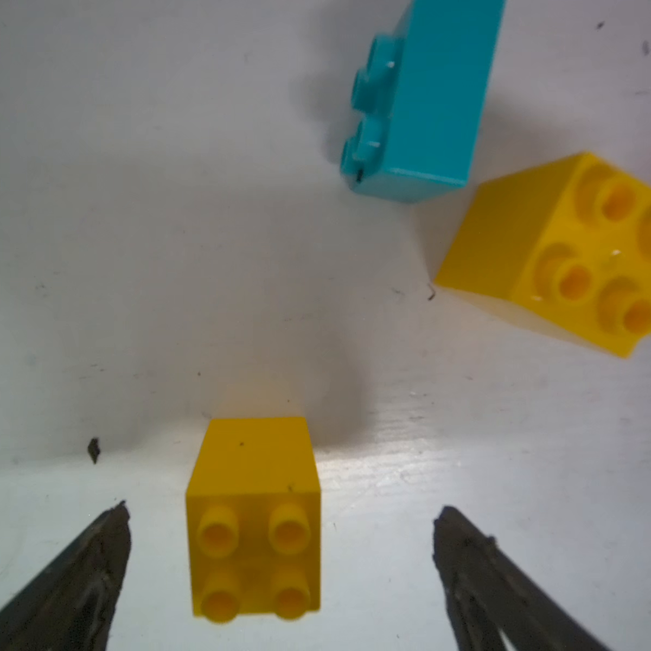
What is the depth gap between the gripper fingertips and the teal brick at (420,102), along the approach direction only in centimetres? 2.8 centimetres.
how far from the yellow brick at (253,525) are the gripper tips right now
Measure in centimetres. 1.4 centimetres.
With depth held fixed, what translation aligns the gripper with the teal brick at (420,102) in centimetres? Right 3.0 centimetres; up 9.2 centimetres.
